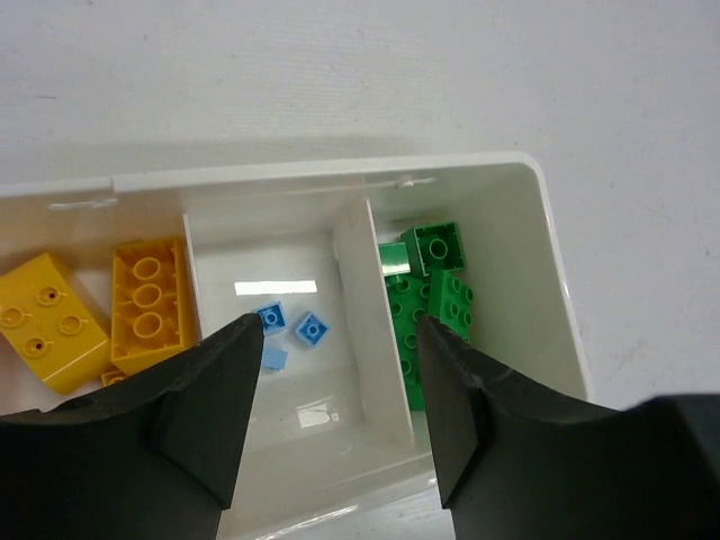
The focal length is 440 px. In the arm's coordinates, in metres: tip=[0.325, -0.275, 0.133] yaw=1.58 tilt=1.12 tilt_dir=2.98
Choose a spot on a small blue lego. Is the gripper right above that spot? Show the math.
Small blue lego: at (311, 329)
Going straight down, the gripper lands at: (286, 342)
Offset right in the image ≈ 0.014 m
Offset up in the image ≈ 0.008 m
Image right, in the arm's axes = (cos(yaw), sin(yaw)) = (cos(1.58), sin(1.58)) = (-0.009, 1.000)
Image up, in the arm's axes = (-sin(yaw), cos(yaw)) = (-1.000, -0.009)
Move = offset right × image right + offset up × image up = 0.014 × (-0.009, 1.000) + 0.008 × (-1.000, -0.009) = (-0.008, 0.014) m
New position = tip + move = (0.325, -0.275) + (-0.008, 0.014) = (0.317, -0.261) m
Distance to move = √((-0.008)² + 0.014²) = 0.016 m
Lined up (within 0.02 m)? 0.016 < 0.02, so yes
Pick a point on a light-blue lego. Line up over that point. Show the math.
Light-blue lego: at (273, 359)
Going straight down, the gripper lands at: (286, 342)
Offset right in the image ≈ -0.009 m
Offset up in the image ≈ -0.011 m
Image right, in the arm's axes = (cos(yaw), sin(yaw)) = (cos(1.58), sin(1.58)) = (-0.009, 1.000)
Image up, in the arm's axes = (-sin(yaw), cos(yaw)) = (-1.000, -0.009)
Move = offset right × image right + offset up × image up = -0.009 × (-0.009, 1.000) + (-0.011) × (-1.000, -0.009) = (0.011, -0.009) m
New position = tip + move = (0.325, -0.275) + (0.011, -0.009) = (0.336, -0.284) m
Distance to move = √(0.011² + (-0.009)²) = 0.014 m
Lined up already (within 0.02 m)? 0.014 < 0.02, so yes
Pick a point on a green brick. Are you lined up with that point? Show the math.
Green brick: at (451, 297)
Going straight down, the gripper lands at: (286, 342)
Offset right in the image ≈ 0.092 m
Offset up in the image ≈ 0.026 m
Image right, in the arm's axes = (cos(yaw), sin(yaw)) = (cos(1.58), sin(1.58)) = (-0.009, 1.000)
Image up, in the arm's axes = (-sin(yaw), cos(yaw)) = (-1.000, -0.009)
Move = offset right × image right + offset up × image up = 0.092 × (-0.009, 1.000) + 0.026 × (-1.000, -0.009) = (-0.027, 0.092) m
New position = tip + move = (0.325, -0.275) + (-0.027, 0.092) = (0.298, -0.183) m
Distance to move = √((-0.027)² + 0.092²) = 0.096 m
Lined up (within 0.02 m)? 0.096 ≥ 0.02, so no
